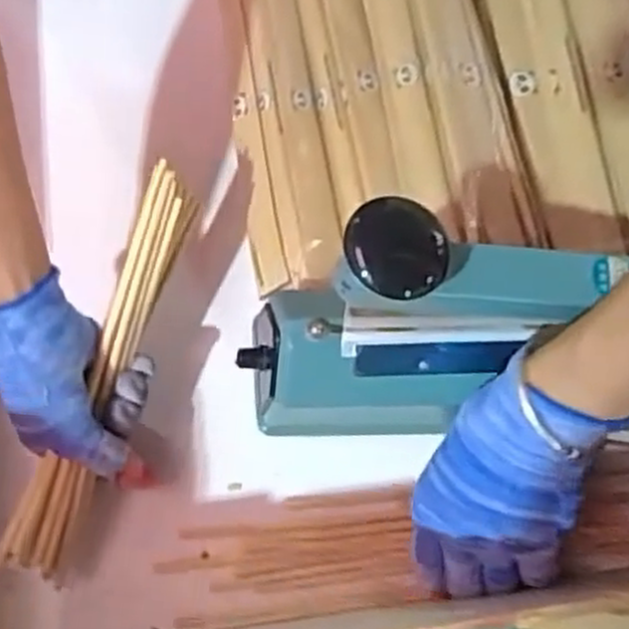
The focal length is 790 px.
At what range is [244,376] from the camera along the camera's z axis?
511mm

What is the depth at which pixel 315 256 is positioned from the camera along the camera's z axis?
51.1 centimetres

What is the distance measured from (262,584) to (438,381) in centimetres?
15.9

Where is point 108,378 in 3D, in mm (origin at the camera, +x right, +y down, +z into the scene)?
(-117, 37, 431)

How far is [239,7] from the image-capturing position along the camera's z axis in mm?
585

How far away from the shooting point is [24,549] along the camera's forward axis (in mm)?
410

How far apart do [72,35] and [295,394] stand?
331 millimetres

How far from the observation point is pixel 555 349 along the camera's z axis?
0.391 m

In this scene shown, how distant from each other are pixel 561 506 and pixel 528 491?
17mm

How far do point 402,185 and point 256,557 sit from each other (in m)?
0.248

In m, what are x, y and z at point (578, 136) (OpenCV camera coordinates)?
(0.162, -0.111, 0.559)

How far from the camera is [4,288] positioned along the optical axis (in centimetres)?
37.3

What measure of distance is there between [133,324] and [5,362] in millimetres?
81

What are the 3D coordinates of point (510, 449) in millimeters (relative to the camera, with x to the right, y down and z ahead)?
(95, 70, 420)

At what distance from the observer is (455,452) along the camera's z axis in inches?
17.13

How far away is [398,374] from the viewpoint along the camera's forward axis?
17.66 inches

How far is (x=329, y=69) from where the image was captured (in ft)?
1.809
